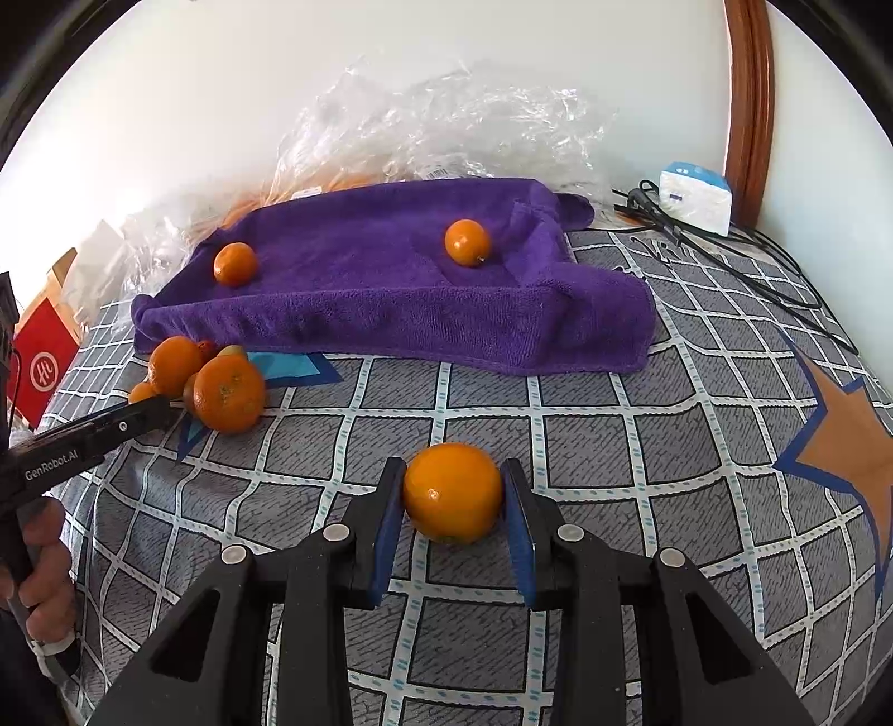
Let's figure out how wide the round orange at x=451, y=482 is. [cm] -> 3.1
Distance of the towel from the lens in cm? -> 24.3
